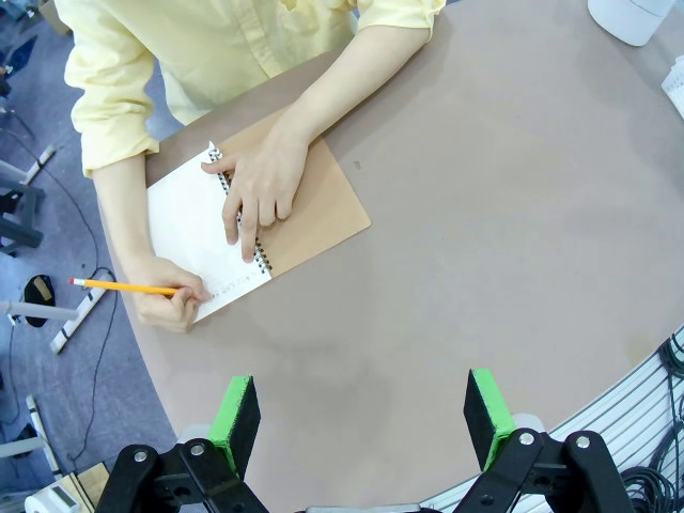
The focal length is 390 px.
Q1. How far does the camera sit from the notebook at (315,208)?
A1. Somewhere near 47.5 centimetres.

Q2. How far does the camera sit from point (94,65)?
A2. Somewhere near 39.5 centimetres.

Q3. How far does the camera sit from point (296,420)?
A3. Somewhere near 43.8 centimetres.

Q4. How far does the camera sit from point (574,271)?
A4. Somewhere near 42.0 centimetres.

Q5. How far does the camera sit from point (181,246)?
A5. Somewhere near 49.1 centimetres.

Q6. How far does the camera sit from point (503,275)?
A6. Somewhere near 43.2 centimetres.

